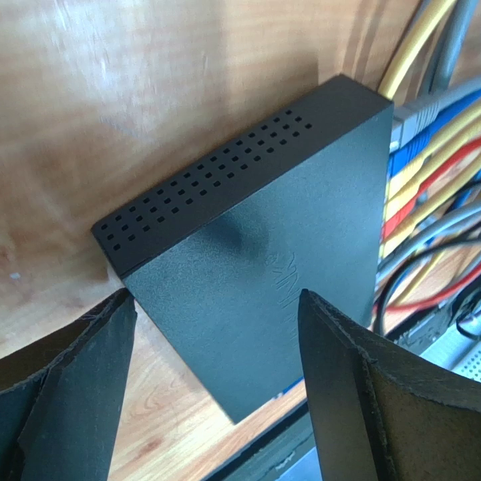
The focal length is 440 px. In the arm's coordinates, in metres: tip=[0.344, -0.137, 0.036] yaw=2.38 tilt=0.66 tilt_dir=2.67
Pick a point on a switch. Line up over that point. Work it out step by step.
Switch: at (266, 241)
Going straight down, the gripper lands at: (213, 296)
Gap right in the picture ~ 0.021 m
Gap up in the picture ~ 0.016 m
Picture right, in the arm's axes = (cos(yaw), sin(yaw)) = (cos(2.38), sin(2.38)) = (-0.724, 0.690)
Picture up, in the arm's axes = (-sin(yaw), cos(yaw)) = (-0.690, -0.724)
Move = gap right * picture right + gap up * picture up = 0.021 * (-0.724, 0.690) + 0.016 * (-0.690, -0.724) = (-0.026, 0.003) m
Target = tip + move = (0.344, -0.137) + (-0.026, 0.003) = (0.318, -0.134) m
Length of the move = sqrt((-0.026)**2 + 0.003**2) = 0.026 m
Lined up already (within 0.02 m)? 0.026 >= 0.02, so no
